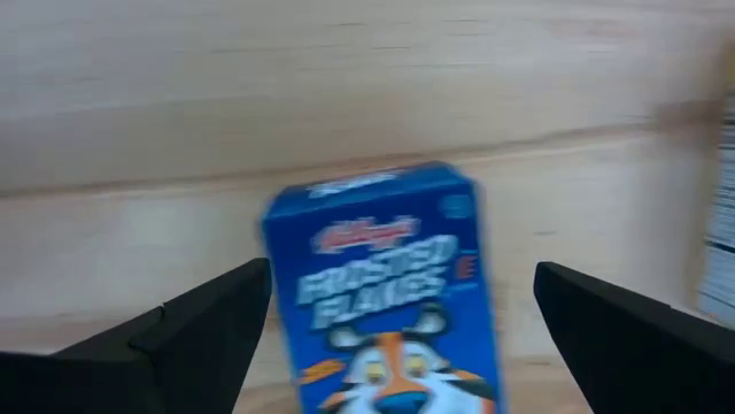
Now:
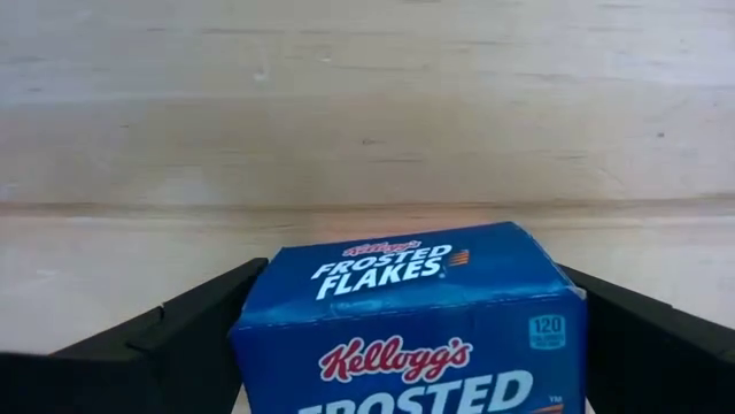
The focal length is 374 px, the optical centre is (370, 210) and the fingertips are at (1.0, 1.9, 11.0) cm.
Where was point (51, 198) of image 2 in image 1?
[86, 180]
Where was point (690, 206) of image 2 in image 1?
[537, 143]
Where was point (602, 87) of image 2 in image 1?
[468, 70]
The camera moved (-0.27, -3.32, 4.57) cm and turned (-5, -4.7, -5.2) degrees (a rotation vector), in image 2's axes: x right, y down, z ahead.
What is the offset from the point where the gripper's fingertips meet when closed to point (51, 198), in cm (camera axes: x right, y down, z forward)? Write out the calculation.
In image 1: (86, 180)
Lens distortion: small
Without the rotation = (86, 180) rotated by (5, 4.7, 5.2) degrees = (133, 126)
Parallax in x = 133 - 51 = 82 px
Pixels from centre = 133 - 370 = -237 px
Depth = (focal length * move right - pixels from centre * move ahead) / parallax = (374 * (-0.27) - (-237) * 4.57) / 82 = (-100.98 - (-1083.09)) / 82 = 982.11 / 82 = 12.0 cm
Right of the camera ≈ -10.4 cm
Down from the camera ≈ -0.4 cm
Offset = (right, down, depth) - fingertips = (-10.4, -0.4, 12.0) - (1.0, 1.9, 11.0) = (-11.4, -2.3, 1.0) cm
Between the fingers? no
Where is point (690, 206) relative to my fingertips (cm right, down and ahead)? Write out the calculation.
In image 1: (537, 143)
Lens distortion: small
Without the rotation = (537, 143) rotated by (5, 4.7, 5.2) degrees = (586, 123)
Parallax in x = 586 - 690 = -104 px
Pixels from centre = 586 - 370 = 216 px
Depth = (focal length * move right - pixels from centre * move ahead) / parallax = (374 * (-0.27) - 216 * 4.57) / (-104) = (-100.98 - 987.12) / (-104) = -1088.1 / (-104) = 10.5 cm
Right of the camera = (x - centre x) * depth / focal length = (690 - 370) * 10.5 / 374 = 9.0 cm
Down from the camera = (y - centre y) * depth / focal length = (206 - 210) * 10.5 / 374 = -0.1 cm
Offset = (right, down, depth) - fingertips = (9.0, -0.1, 10.5) - (1.0, 1.9, 11.0) = (8.0, -2.0, -0.5) cm
Between the fingers? no
